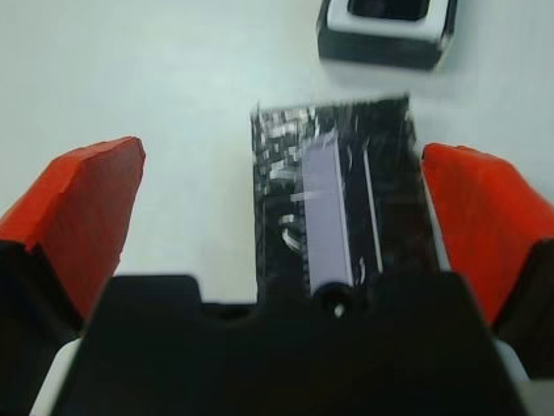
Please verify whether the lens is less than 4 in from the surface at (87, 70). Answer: No.
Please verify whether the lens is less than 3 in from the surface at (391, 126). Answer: No.
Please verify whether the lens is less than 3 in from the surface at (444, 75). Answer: No.
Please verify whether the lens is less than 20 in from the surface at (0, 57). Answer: Yes.
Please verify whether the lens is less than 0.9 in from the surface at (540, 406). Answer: No.
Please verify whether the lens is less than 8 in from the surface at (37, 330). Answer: Yes.
